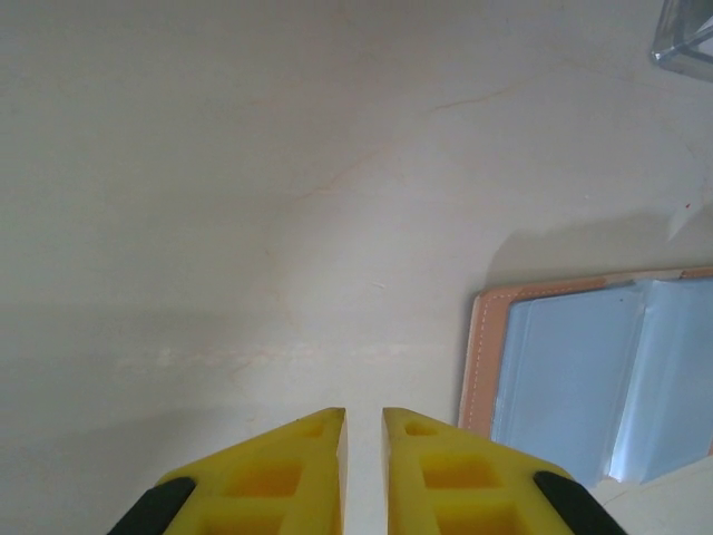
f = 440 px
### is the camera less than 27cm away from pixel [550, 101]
yes

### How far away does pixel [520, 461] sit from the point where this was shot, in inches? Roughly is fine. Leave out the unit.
3

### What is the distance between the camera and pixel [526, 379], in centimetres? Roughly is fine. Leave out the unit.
16

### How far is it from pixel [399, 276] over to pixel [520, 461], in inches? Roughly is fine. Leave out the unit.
3

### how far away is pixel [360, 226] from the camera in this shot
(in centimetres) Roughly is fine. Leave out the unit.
13

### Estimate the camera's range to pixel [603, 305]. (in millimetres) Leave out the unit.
164

